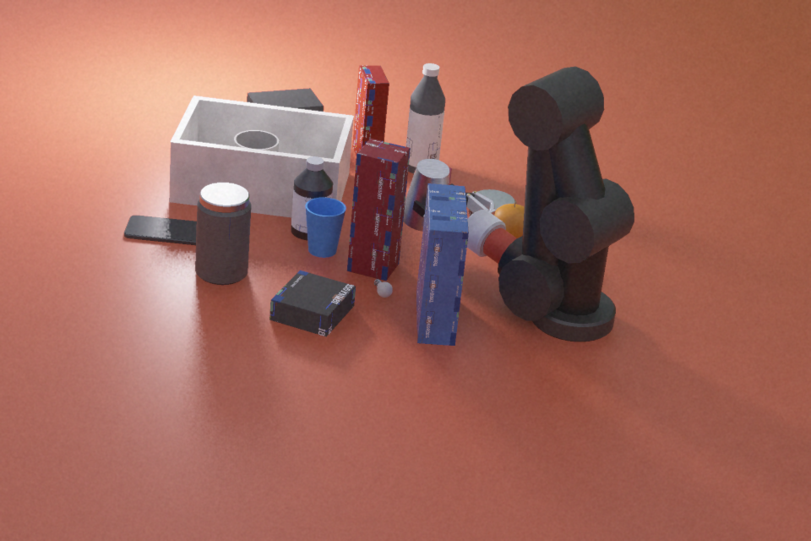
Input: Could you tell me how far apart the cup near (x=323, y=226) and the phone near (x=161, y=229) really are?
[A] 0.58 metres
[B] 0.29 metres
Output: B
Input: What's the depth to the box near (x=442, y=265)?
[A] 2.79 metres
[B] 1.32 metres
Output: A
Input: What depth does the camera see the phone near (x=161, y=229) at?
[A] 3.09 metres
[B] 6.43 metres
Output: A
